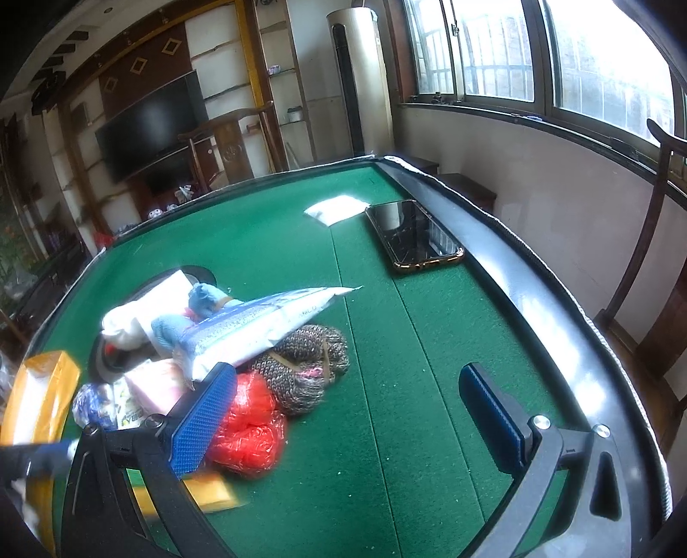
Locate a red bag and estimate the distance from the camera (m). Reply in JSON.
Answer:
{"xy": [249, 424], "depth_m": 0.109}

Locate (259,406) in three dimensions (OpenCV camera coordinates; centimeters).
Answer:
(-4.0, 5.3, 11.1)

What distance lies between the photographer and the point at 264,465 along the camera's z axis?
0.350 feet

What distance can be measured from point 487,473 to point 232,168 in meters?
1.22

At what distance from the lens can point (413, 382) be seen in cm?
16.1

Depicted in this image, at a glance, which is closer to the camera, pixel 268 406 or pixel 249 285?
pixel 268 406

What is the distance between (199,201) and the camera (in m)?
0.57

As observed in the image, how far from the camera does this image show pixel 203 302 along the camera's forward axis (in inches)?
7.38

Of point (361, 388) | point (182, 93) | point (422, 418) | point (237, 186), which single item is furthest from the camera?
point (182, 93)

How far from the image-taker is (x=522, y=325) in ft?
0.56

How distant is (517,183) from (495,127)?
0.26m

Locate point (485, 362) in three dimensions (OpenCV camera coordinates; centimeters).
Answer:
(9.6, 4.8, 15.9)

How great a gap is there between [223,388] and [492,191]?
1295 millimetres

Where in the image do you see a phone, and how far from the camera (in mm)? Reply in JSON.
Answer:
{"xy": [411, 236], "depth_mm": 276}

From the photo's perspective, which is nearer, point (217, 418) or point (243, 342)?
point (217, 418)

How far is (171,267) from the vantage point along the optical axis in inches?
13.65

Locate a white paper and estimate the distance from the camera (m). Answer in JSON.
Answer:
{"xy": [337, 210], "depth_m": 0.371}

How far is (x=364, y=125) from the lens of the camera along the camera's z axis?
161.2 cm

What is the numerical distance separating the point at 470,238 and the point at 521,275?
73 millimetres

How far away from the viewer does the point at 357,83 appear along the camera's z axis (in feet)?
4.58
